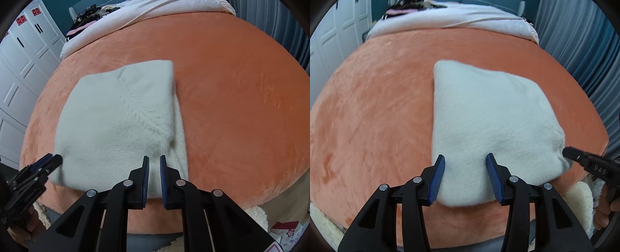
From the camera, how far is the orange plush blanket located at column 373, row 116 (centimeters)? Looks like 20 centimeters.
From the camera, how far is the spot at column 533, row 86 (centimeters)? Looks like 24 centimeters.
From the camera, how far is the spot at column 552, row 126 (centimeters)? Looks like 17 centimeters.
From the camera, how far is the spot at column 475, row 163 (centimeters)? Looks like 13 centimeters.
